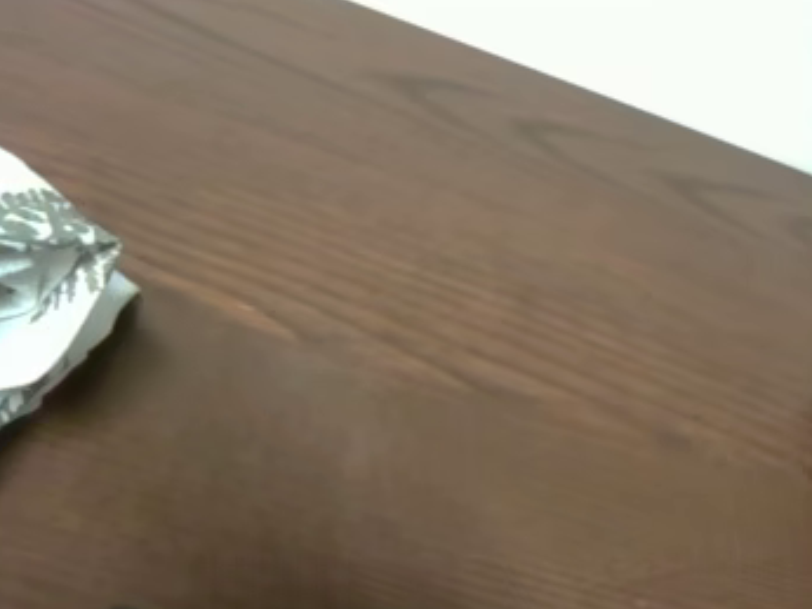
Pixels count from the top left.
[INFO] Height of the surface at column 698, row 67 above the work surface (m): 0.044
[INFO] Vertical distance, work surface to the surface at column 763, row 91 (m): 0.046
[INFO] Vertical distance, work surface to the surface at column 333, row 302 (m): 0.000
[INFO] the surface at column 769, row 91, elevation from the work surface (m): 0.048
